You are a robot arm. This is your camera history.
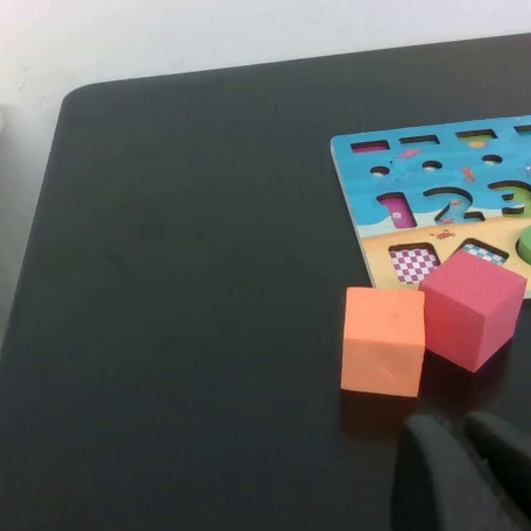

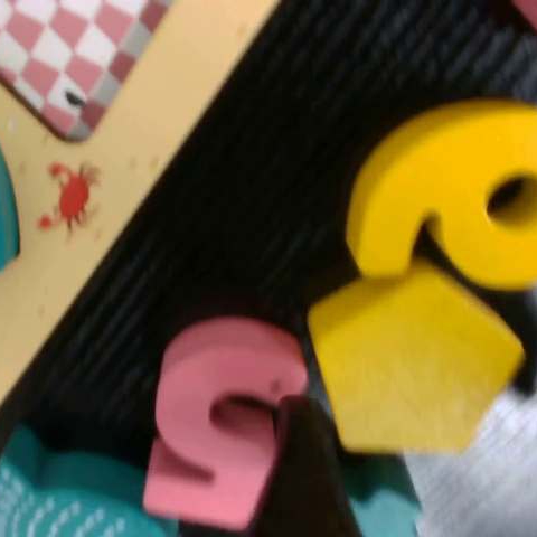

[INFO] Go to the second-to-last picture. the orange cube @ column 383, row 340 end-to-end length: 5.2 cm
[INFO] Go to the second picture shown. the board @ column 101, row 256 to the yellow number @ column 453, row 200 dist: 5.8 cm
